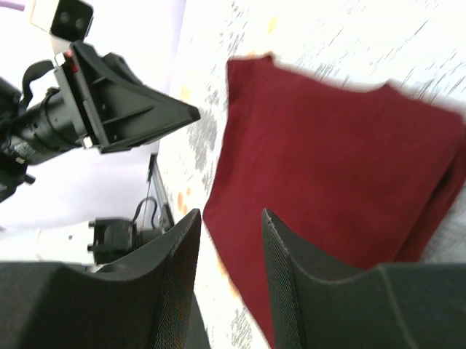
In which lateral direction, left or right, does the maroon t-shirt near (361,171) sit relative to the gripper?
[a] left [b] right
[b]
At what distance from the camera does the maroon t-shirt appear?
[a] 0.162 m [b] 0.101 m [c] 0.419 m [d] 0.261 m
[a]
